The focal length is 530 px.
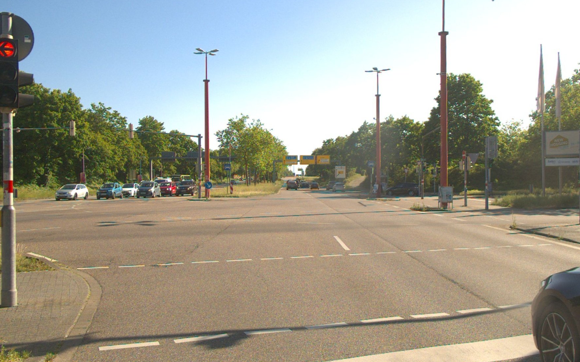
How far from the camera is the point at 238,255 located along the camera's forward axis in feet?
37.1

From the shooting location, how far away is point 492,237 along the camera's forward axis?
15.1 m

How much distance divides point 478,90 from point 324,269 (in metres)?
59.7

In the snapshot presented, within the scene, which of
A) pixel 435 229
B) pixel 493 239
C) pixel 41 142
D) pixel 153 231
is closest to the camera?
pixel 493 239

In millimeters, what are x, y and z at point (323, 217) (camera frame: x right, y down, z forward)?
(1423, 1496, 22715)

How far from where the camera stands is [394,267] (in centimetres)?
987

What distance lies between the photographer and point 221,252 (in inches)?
465

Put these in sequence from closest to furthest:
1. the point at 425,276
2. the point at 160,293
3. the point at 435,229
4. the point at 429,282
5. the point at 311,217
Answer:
the point at 160,293
the point at 429,282
the point at 425,276
the point at 435,229
the point at 311,217

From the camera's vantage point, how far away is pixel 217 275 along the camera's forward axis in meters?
8.97

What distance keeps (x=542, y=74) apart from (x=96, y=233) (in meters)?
30.8

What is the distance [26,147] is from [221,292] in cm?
6642

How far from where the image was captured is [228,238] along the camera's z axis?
14.5 m

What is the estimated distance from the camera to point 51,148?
67581mm

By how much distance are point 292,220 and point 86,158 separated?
5938 cm

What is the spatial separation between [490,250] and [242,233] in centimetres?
703

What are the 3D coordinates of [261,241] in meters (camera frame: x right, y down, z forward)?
(-0.76, 1.50, 13.86)

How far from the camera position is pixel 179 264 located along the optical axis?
10.2 metres

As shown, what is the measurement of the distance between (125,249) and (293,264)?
438 centimetres

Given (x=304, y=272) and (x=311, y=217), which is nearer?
(x=304, y=272)

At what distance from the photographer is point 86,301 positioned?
6925mm

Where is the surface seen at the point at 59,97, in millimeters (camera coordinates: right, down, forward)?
(-27666, -9549, 63615)

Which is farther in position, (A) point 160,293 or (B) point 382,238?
(B) point 382,238

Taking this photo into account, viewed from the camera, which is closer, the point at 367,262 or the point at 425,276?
the point at 425,276
